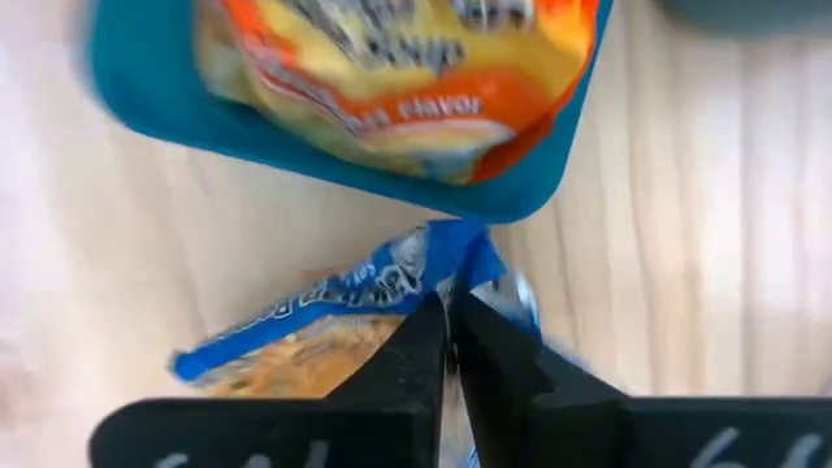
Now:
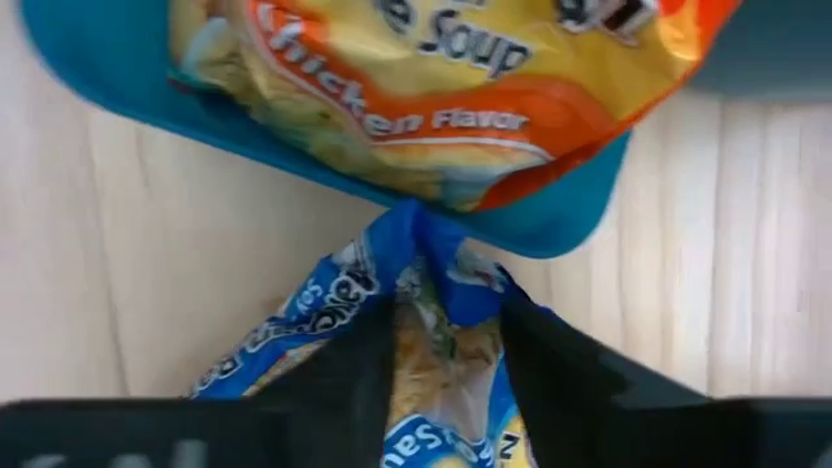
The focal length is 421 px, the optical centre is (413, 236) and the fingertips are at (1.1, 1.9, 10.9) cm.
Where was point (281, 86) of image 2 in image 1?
[281, 101]
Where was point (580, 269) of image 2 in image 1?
[592, 216]
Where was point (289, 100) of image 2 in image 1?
[290, 111]
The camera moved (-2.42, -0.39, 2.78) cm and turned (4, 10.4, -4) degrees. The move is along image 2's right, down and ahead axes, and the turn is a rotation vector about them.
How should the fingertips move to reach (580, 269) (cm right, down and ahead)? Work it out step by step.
In image 1: (592, 216)
Lens distortion: small
Corrected for the turn = (592, 216) rotated by (-4, -10.4, 4) degrees = (507, 255)
Disparity in x = 507 - 580 = -73 px
Pixels from centre = 507 - 413 = 94 px
Depth = (focal length · move right - pixels from centre · move ahead) / disparity = (421 · (-2.42) - 94 · 2.78) / (-73) = (-1018.82 - 261.32) / (-73) = -1280.14 / (-73) = 17.5 cm
Right of the camera = (x - centre x) · depth / focal length = (580 - 413) · 17.5 / 421 = 6.9 cm
Down from the camera = (y - centre y) · depth / focal length = (269 - 236) · 17.5 / 421 = 1.4 cm
Offset = (right, down, depth) - fingertips = (6.9, 1.4, 17.5) - (1.1, 1.9, 10.9) = (5.8, -0.5, 6.6) cm
Between the fingers? no
